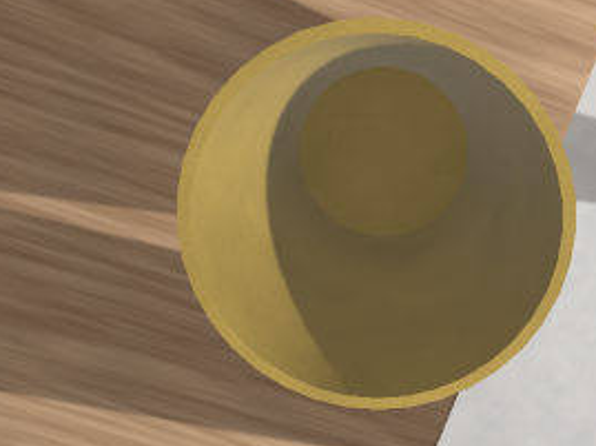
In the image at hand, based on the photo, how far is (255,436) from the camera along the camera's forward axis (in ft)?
1.054

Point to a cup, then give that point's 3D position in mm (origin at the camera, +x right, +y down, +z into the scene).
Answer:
(375, 214), at (27, -3, 291)

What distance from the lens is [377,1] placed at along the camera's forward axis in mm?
278

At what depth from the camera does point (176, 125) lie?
0.295 m

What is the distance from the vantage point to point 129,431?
326mm

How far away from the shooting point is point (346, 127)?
0.285 metres
